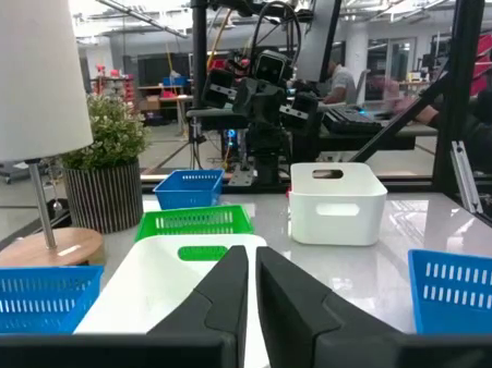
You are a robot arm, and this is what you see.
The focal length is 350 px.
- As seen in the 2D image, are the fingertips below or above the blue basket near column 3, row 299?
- The fingertips appear above the blue basket near column 3, row 299 in the 2D image.
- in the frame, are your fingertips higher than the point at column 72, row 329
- Yes.
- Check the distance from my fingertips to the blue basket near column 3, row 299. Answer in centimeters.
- Distance is 40.0 centimeters.
